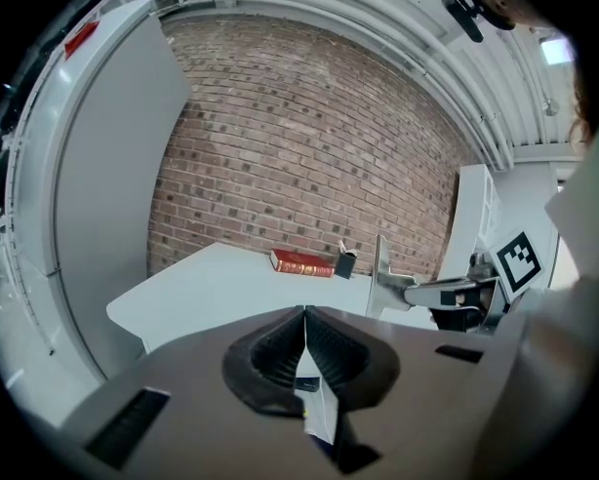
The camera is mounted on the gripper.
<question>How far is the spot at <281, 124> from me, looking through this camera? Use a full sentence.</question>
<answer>Seen from the camera, the spot at <281, 124> lies at a depth of 62.8 cm.</answer>
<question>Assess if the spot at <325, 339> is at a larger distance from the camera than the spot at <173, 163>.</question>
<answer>Nope.</answer>
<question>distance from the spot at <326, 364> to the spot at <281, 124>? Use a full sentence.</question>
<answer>A string stretched from the spot at <326, 364> to the spot at <281, 124> would measure 87.6 cm.</answer>
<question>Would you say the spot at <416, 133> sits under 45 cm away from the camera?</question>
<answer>Nope.</answer>
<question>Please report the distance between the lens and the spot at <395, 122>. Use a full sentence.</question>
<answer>The camera's distance to the spot at <395, 122> comes out to 72.5 cm.</answer>
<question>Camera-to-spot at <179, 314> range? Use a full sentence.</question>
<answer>Seen from the camera, the spot at <179, 314> lies at a depth of 21.6 cm.</answer>
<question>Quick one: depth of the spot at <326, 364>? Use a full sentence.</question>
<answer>The scene depth at the spot at <326, 364> is 8.2 cm.</answer>
